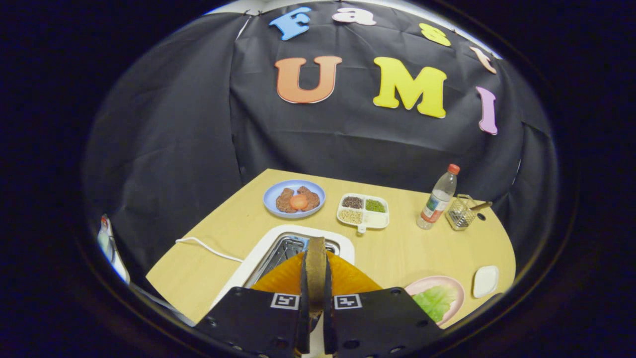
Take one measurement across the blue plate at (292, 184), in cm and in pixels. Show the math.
True span ~ 20.6 cm
Opposite edges: (263, 199), (325, 199)
Span in the image = 325 - 263 = 62 px
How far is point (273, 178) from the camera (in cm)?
67.0
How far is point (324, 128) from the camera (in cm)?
69.6
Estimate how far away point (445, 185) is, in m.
0.333
